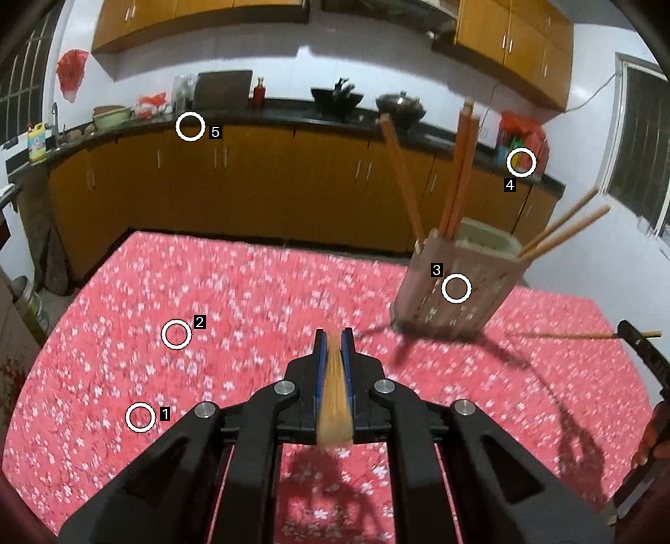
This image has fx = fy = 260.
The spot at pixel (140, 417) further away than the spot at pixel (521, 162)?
No.
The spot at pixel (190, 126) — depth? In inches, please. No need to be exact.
41 inches.
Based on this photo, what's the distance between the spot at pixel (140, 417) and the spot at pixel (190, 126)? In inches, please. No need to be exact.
55 inches.
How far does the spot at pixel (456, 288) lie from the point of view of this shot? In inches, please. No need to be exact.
10 inches.
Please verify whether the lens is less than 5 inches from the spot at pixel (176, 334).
No.
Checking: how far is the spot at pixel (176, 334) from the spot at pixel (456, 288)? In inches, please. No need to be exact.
13 inches.
